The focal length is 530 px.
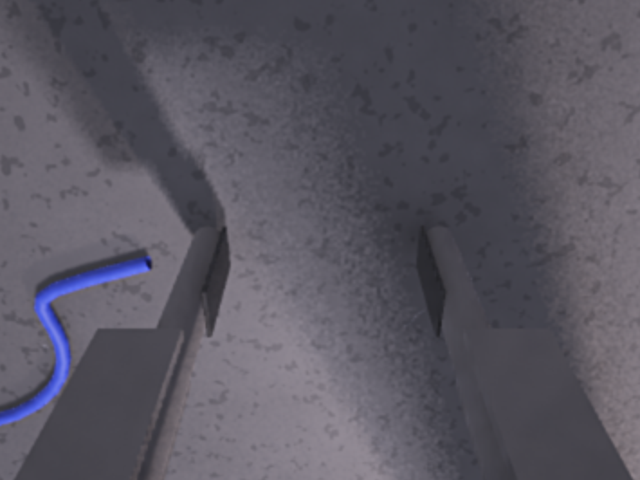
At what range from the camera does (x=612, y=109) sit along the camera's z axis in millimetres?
148

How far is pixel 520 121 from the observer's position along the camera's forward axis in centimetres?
15.1

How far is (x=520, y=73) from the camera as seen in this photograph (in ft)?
0.469

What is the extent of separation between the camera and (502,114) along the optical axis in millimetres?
149
